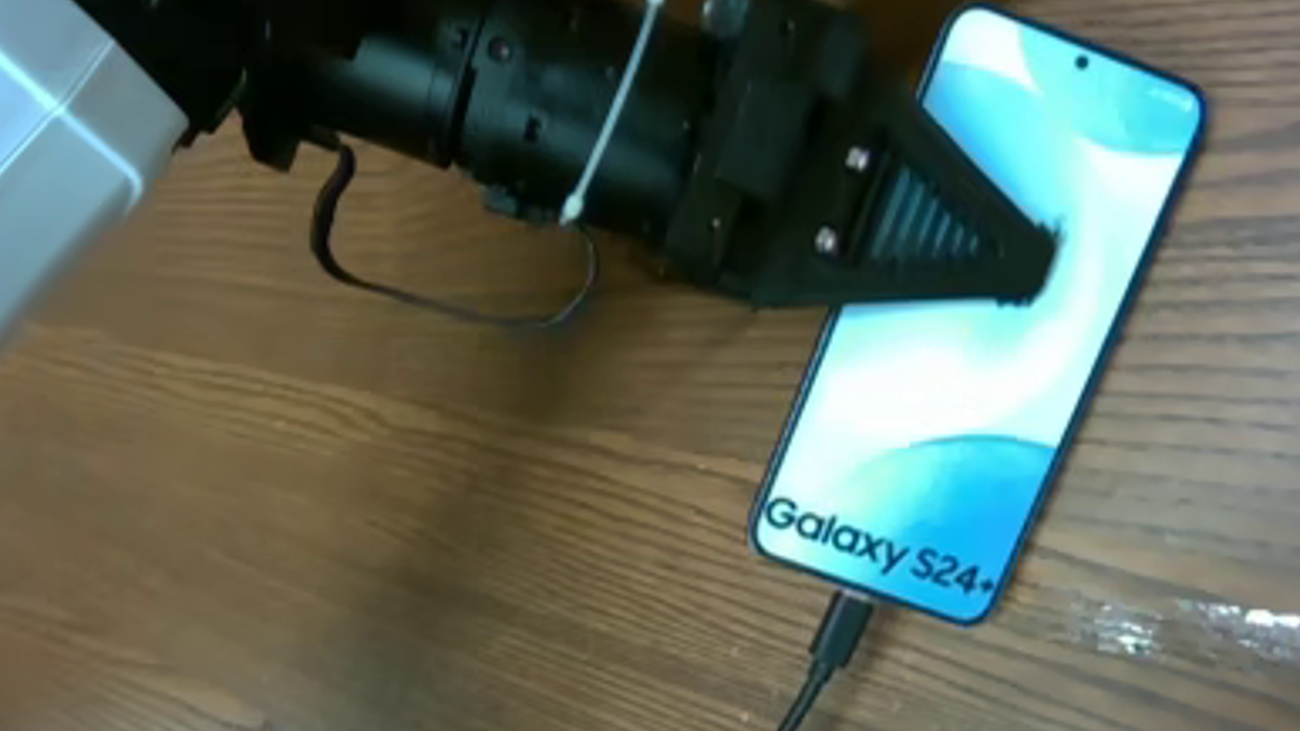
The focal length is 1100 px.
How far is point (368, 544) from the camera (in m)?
0.484
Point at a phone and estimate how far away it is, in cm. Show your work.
Position in the image: (948, 382)
Edge pixels: (871, 590), (1087, 45)
Size in pixels = sqrt((1087 - 871)**2 + (590 - 45)**2) = 586 px
Physical size ~ 16.6 cm
Depth = focal length * physical size / size in pixels = 1100 * 16.6 / 586 = 31.2 cm
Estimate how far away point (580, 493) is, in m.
0.417
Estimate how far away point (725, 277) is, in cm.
27.7
